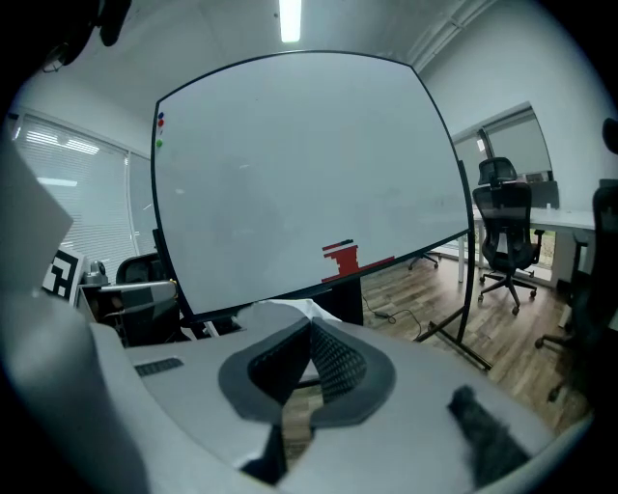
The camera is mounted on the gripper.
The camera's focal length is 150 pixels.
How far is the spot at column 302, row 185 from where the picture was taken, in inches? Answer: The depth is 14.9 in.
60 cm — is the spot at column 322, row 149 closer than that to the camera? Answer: Yes.
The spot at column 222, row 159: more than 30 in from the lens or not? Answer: No.
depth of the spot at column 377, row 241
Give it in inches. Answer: It's 16.5 in away.
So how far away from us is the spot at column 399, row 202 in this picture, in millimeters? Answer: I'd say 412 mm.
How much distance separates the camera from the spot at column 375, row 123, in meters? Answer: Looks like 0.373 m.
